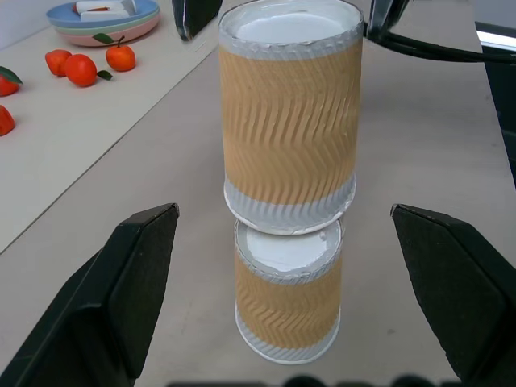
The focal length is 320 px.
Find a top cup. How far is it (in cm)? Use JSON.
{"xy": [291, 52], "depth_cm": 9.4}
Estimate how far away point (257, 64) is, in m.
0.10
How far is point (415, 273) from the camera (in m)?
0.09
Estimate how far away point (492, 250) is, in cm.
6.7
